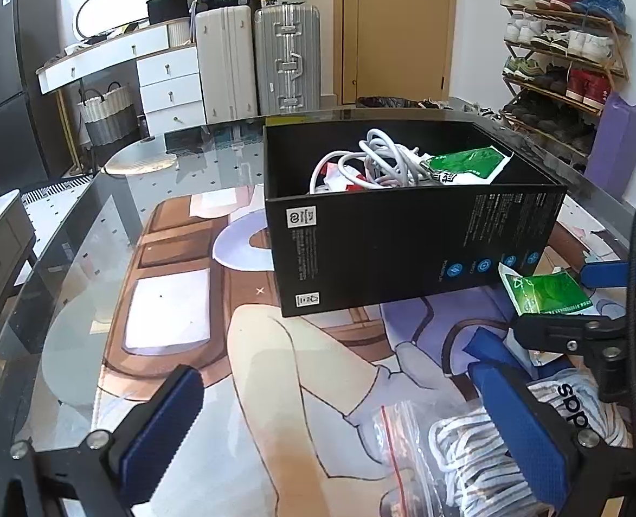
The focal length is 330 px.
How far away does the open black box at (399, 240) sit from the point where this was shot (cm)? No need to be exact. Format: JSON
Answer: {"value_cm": 16}
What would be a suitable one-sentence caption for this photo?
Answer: An open black box holding a white cable and a green packet sits on a glass table with an illustrated mat, in a room with suitcases and a shoe rack.
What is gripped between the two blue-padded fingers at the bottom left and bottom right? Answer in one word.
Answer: Nothing
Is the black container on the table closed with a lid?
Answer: No, its top is open and its contents are visible.
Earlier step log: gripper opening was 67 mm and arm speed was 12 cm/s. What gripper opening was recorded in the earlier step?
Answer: 67 mm
